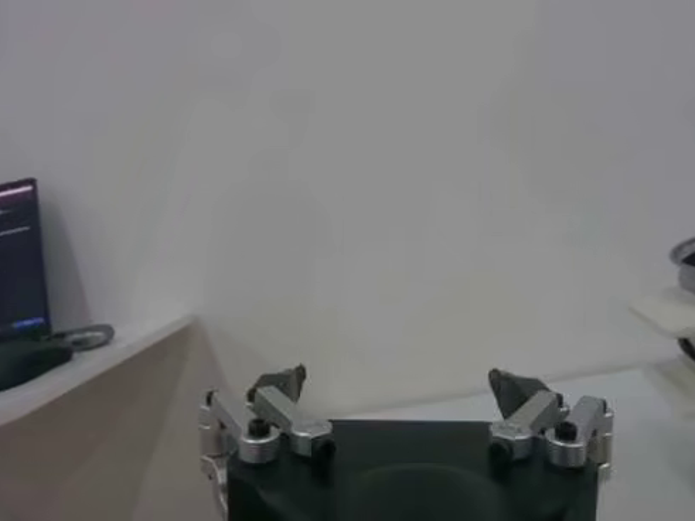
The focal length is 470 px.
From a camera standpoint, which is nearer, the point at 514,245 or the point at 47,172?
the point at 514,245

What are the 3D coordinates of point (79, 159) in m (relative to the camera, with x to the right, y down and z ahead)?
(-0.432, -0.164, 0.786)

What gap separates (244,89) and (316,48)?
12.6cm

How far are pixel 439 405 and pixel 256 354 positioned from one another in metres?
0.301

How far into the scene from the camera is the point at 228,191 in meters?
0.742

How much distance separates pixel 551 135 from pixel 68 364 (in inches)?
27.04

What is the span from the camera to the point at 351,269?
717mm

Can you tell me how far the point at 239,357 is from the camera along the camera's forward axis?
769mm

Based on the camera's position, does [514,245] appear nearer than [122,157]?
Yes

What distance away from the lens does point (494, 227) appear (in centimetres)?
67.0

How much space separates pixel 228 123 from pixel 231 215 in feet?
0.461

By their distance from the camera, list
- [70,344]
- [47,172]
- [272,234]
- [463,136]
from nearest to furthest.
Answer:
[70,344]
[463,136]
[272,234]
[47,172]

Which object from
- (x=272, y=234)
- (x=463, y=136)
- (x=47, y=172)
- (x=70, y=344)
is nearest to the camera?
(x=70, y=344)

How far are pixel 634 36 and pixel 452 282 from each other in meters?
0.424

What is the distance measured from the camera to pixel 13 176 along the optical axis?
2.667 feet

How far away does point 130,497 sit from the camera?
2.728ft

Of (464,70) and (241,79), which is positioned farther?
(241,79)

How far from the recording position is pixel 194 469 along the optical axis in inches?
31.75

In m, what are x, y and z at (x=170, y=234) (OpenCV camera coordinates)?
(-0.282, -0.042, 0.769)

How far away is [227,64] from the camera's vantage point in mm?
722

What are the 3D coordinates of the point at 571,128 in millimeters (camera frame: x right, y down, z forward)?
(317, -188, 635)

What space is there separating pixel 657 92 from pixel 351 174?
44.5 centimetres

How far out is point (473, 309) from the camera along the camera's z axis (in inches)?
27.13
